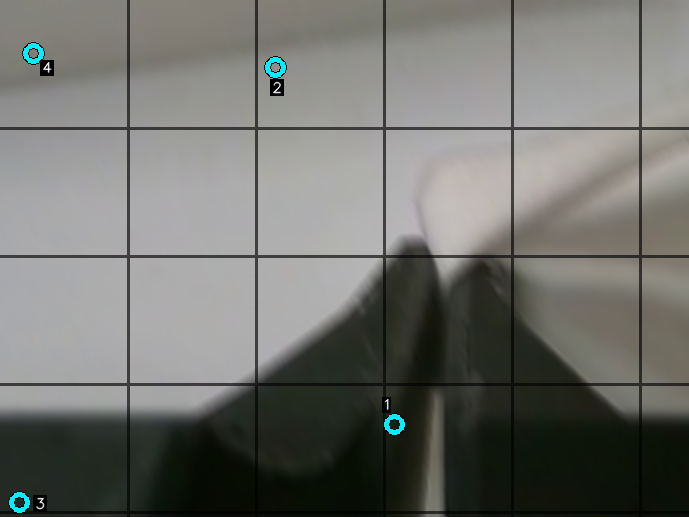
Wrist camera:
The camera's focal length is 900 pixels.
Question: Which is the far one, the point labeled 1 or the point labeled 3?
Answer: the point labeled 1

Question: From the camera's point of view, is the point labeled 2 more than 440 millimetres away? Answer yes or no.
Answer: yes

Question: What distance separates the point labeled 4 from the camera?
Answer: 680 millimetres

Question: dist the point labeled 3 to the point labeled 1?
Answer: 60 millimetres

